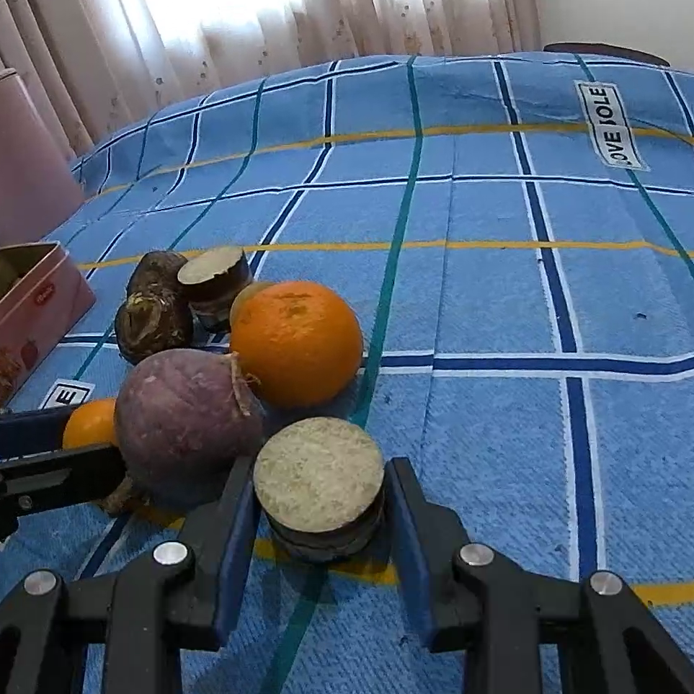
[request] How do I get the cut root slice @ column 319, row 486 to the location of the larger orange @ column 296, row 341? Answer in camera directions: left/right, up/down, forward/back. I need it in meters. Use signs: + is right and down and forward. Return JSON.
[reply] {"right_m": -0.007, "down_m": -0.036, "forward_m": 0.039}
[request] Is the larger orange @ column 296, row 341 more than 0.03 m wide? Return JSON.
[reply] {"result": true}
